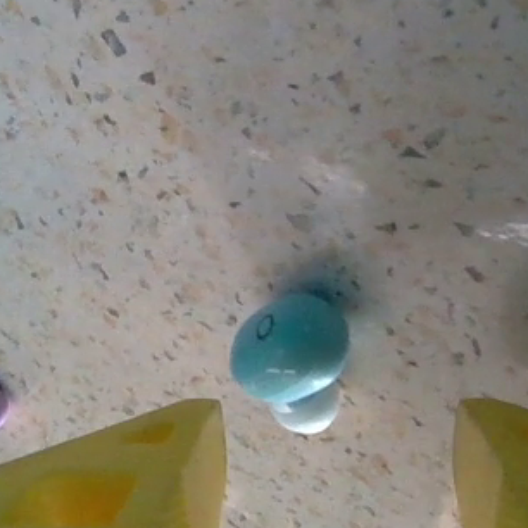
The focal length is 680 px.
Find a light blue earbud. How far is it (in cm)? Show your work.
Pixel: (289, 354)
Edges: (231, 351), (342, 370)
Apparent size = sqrt((342 - 231)**2 + (370 - 351)**2) = 113 px
Real size ~ 1.8 cm
Depth = focal length * real size / apparent size = 680 * 1.8 / 113 = 10.8 cm
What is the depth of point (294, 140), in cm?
9.8
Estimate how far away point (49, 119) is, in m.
0.12
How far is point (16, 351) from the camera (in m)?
0.17
